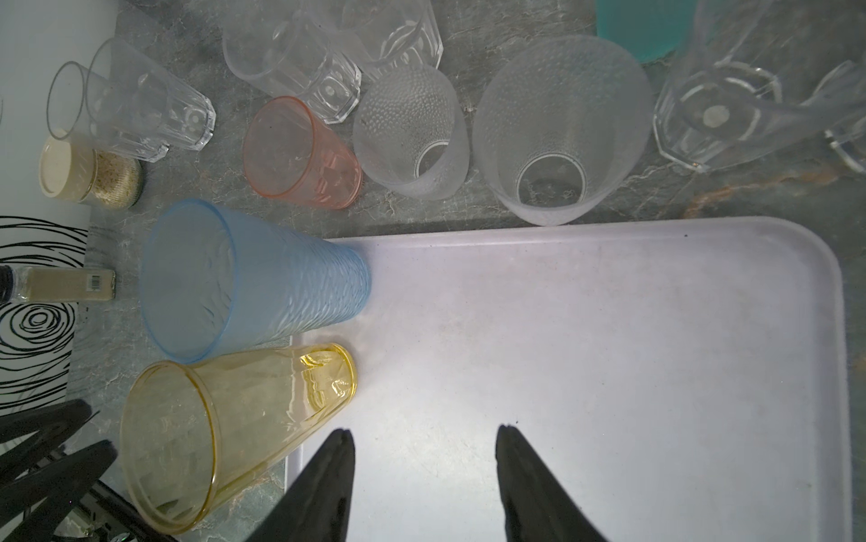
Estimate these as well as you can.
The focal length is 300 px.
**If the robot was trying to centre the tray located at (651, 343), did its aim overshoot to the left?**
Yes.

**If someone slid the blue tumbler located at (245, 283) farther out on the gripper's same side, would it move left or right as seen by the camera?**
Left.

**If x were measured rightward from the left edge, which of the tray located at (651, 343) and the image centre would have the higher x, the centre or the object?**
The object.

